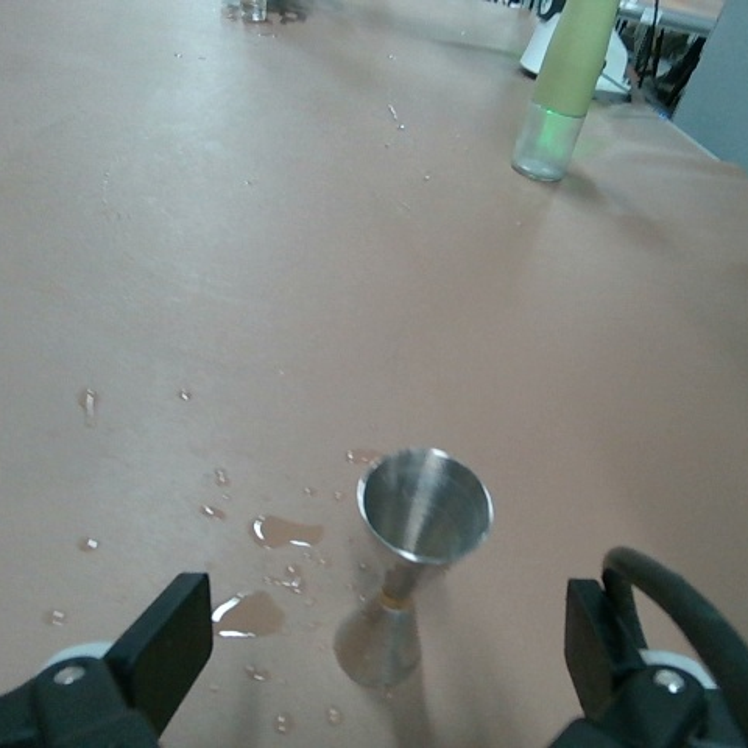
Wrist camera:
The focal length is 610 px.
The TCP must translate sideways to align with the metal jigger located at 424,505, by 9 millimeters to the right.
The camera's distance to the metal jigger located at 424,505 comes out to 235 millimeters.
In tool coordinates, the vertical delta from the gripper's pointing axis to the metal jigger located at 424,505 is 7 millimeters up.
